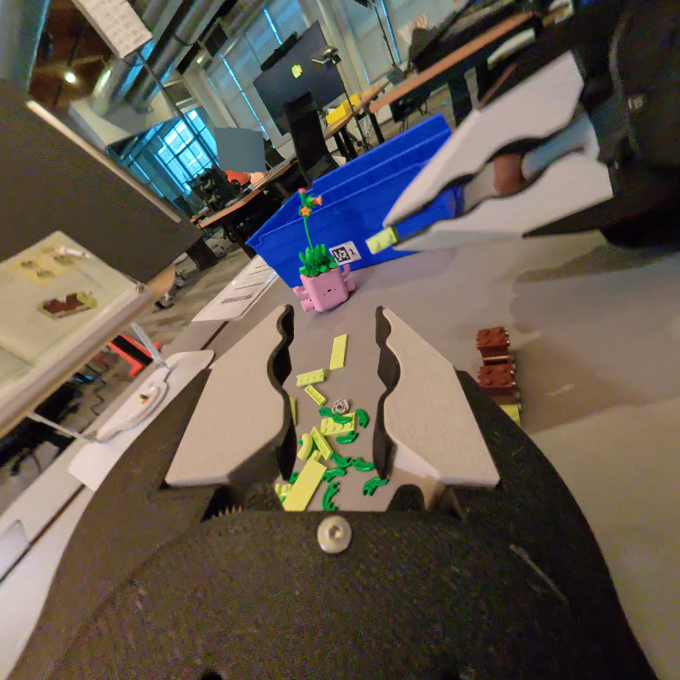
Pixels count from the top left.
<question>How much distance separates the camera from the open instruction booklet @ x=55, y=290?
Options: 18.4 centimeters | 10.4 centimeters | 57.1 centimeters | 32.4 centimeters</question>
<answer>32.4 centimeters</answer>
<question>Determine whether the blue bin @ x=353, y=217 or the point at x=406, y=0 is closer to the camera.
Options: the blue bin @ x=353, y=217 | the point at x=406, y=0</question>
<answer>the blue bin @ x=353, y=217</answer>
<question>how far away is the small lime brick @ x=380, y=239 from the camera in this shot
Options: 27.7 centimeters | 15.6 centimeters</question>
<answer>15.6 centimeters</answer>
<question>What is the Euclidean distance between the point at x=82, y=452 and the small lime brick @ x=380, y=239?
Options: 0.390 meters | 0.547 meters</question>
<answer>0.547 meters</answer>
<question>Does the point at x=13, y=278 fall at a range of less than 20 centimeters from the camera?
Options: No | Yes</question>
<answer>No</answer>
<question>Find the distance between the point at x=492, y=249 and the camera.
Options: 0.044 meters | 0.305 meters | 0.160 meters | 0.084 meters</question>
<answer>0.305 meters</answer>
